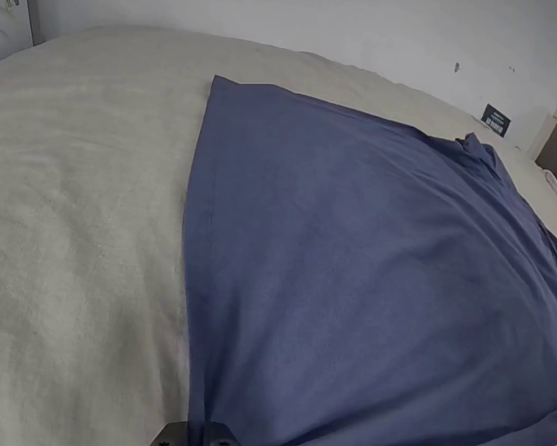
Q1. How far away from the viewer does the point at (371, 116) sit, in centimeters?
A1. 47.9 centimeters

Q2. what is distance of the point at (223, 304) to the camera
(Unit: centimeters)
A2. 16.6 centimeters

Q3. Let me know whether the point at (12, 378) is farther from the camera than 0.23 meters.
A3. no

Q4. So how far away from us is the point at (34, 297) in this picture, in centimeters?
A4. 12.9 centimeters

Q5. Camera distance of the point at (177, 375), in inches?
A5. 5.1 inches

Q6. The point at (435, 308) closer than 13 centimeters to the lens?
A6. no

